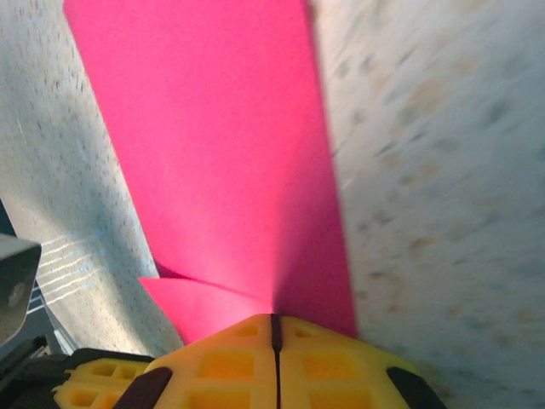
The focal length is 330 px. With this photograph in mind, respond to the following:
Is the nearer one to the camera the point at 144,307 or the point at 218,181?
the point at 218,181

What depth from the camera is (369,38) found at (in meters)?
0.051

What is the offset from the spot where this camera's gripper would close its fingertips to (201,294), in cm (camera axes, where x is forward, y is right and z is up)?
(2.9, -2.8, 0.3)

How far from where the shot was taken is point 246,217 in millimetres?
87

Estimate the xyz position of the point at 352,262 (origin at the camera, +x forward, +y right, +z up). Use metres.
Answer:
(0.069, 0.016, -0.011)

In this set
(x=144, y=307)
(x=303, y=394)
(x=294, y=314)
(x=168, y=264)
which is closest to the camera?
(x=303, y=394)

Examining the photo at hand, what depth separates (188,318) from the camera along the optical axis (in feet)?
0.454

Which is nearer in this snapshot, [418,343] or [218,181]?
[418,343]

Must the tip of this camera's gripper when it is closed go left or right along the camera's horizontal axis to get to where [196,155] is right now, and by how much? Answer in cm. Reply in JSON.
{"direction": "left", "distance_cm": 2.3}

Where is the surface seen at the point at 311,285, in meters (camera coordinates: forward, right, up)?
(0.080, 0.009, -0.019)

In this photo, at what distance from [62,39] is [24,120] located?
0.127 meters

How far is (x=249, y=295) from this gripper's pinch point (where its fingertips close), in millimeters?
14

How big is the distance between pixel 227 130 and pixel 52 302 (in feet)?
1.825

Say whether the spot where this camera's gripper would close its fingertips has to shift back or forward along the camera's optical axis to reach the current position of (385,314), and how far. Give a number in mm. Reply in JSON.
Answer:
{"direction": "back", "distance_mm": 26}

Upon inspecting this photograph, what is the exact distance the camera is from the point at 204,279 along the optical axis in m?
0.116

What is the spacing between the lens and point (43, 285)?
1.621 ft

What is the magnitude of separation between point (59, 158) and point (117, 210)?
74 millimetres

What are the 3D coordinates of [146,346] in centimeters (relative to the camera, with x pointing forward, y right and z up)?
(20.6, -7.9, -8.6)

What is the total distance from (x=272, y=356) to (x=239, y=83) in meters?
0.058

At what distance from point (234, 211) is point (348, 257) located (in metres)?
0.035

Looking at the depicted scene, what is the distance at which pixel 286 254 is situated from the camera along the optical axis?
8.2 cm

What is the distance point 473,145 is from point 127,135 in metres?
0.109

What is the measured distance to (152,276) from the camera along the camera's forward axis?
0.154 m

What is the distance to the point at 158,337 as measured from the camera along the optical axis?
0.182 meters

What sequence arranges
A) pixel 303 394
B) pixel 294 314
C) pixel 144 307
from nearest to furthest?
pixel 303 394, pixel 294 314, pixel 144 307

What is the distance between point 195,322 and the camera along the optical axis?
13.5cm

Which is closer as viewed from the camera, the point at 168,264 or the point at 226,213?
the point at 226,213
